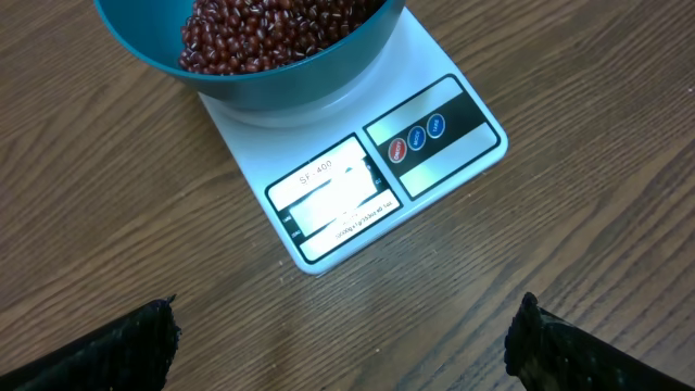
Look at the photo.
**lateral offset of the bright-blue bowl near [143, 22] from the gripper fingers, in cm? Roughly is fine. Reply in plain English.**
My estimate is 11 cm left.

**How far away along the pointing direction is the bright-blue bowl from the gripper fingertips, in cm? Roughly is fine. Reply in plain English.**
About 14 cm.

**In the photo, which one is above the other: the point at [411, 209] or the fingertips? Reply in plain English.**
The point at [411, 209] appears above the fingertips in the photo.

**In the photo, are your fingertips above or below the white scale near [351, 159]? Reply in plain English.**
In the photo, the fingertips are below the white scale near [351, 159].

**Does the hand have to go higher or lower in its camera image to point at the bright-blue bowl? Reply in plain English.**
Direction: up.

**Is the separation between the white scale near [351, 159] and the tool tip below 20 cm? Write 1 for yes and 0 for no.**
1

